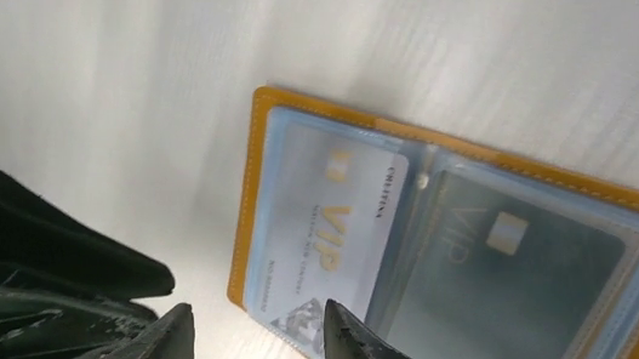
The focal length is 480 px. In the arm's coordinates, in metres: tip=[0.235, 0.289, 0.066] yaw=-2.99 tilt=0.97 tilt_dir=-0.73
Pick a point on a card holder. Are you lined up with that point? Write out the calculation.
Card holder: at (505, 268)
Spot straight below the gripper: (339, 287)
Error right in the image ≈ 0.058 m
Error up in the image ≈ 0.016 m
Image right, in the arm's axes = (cos(yaw), sin(yaw)) = (cos(-2.99), sin(-2.99)) = (-0.989, -0.151)
Image up, in the arm's axes = (-sin(yaw), cos(yaw)) = (0.151, -0.989)
Move = error right * image right + error up * image up = 0.058 * (-0.989, -0.151) + 0.016 * (0.151, -0.989) = (-0.055, -0.025) m
New position = tip + move = (0.235, 0.289) + (-0.055, -0.025) = (0.180, 0.264) m
Distance to move = sqrt((-0.055)^2 + (-0.025)^2) = 0.060 m
Lined up (within 0.02 m)? 0.060 >= 0.02, so no
